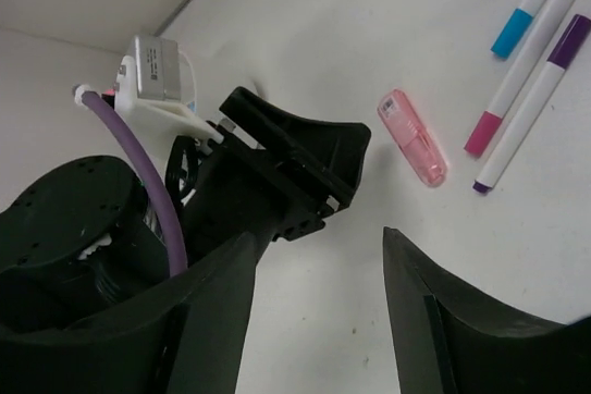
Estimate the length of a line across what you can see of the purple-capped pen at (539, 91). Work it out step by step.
True size ≈ 12.2 cm
Opposite edges: (479, 192), (585, 17)
Size in the image = sqrt((585 - 479)^2 + (192 - 17)^2) = 205 px
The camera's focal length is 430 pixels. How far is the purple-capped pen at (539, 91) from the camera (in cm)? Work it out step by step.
Distance = focal length * true size / size in the image = 430 * 12.2 / 205 = 25.6 cm
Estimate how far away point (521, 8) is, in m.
0.275
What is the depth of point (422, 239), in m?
0.332
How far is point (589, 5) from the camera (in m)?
0.253
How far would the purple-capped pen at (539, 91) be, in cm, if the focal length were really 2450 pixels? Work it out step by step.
Distance = focal length * true size / size in the image = 2450 * 12.2 / 205 = 145.8 cm
